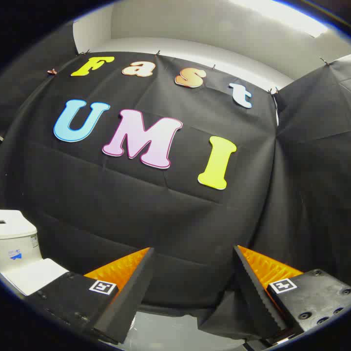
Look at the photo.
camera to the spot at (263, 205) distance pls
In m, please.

0.788 m

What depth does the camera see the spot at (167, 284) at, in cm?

63.5 cm

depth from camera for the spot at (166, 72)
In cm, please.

92.3 cm

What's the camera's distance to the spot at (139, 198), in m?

0.737 m

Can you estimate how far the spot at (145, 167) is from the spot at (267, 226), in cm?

71.7 cm

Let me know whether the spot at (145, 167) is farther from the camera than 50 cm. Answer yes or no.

yes

